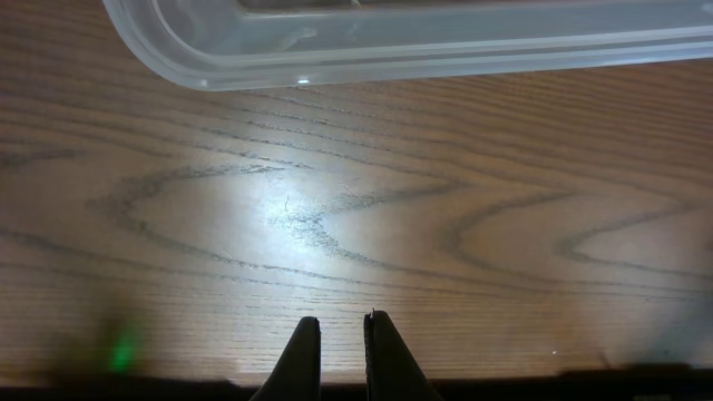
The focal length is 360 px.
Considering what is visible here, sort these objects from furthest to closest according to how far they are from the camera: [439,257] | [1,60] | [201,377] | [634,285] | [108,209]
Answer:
[634,285]
[201,377]
[439,257]
[108,209]
[1,60]

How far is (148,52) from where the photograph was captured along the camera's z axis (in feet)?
0.560

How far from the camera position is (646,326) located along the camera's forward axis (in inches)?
13.45

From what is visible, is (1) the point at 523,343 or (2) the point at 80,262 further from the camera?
(1) the point at 523,343

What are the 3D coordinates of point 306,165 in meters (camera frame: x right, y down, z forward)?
(-0.031, -0.021, 0.211)

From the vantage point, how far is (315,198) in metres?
0.222

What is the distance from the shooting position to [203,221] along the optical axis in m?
0.218

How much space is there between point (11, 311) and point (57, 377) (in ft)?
0.220

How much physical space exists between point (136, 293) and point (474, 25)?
0.856 feet

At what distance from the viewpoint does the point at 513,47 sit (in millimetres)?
195

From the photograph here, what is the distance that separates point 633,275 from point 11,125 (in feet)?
1.424

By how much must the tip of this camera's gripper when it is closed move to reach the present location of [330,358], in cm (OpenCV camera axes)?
(-2.3, 9.4, 20.0)

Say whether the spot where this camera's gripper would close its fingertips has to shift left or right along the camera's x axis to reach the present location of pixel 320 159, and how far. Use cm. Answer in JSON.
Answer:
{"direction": "left", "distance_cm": 2.2}

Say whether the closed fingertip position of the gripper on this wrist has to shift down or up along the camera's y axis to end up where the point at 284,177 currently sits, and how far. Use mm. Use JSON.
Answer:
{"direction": "up", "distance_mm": 48}

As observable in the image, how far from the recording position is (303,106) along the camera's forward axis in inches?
7.65

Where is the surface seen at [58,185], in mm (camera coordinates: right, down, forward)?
(-164, -9, 195)

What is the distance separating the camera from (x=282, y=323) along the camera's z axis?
0.880 ft

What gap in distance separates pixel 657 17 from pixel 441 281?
0.675 feet

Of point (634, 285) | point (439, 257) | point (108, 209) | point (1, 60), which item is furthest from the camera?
point (634, 285)

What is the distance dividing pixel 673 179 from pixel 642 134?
0.179 feet

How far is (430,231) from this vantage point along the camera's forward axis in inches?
9.71

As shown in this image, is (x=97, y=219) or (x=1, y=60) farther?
(x=97, y=219)

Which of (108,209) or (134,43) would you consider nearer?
(134,43)

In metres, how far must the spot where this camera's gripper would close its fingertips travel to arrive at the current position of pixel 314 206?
0.135

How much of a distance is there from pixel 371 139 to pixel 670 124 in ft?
0.651

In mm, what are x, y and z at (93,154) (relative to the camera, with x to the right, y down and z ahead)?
(-141, -25, 190)

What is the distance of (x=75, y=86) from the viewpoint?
0.173m
